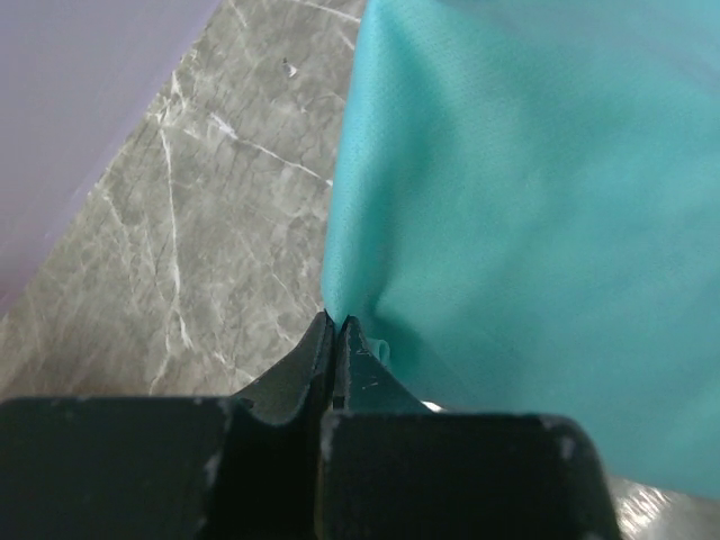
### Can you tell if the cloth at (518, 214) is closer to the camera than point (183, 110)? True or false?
True

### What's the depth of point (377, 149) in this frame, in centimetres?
13.1 cm

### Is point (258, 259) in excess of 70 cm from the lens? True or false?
False

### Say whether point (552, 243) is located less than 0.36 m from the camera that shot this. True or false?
True

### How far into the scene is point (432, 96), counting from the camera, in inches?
5.3 in

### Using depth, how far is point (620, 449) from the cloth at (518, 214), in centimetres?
8.7 cm

